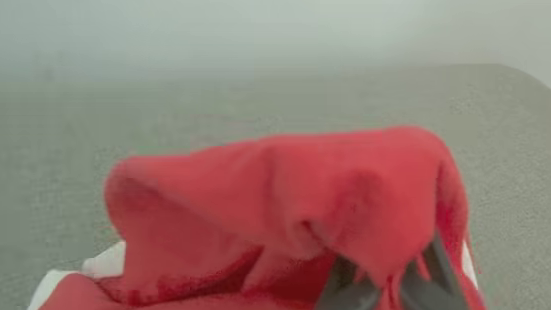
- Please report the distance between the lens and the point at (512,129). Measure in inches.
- About 17.8in from the camera.
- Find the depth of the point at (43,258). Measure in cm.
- About 26.1cm from the camera.
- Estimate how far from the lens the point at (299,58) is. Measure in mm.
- 644mm, roughly.
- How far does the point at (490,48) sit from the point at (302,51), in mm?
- approx 353mm
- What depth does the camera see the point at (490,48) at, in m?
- 0.779m or so.
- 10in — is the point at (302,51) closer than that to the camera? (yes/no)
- no
